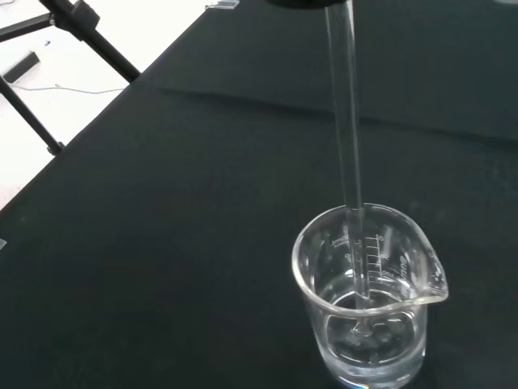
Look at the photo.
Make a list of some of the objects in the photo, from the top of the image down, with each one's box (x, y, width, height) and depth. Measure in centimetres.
- black metal tripod: [0, 0, 140, 156]; 56.4 cm
- clear glass beaker: [292, 204, 156, 185]; 25.0 cm

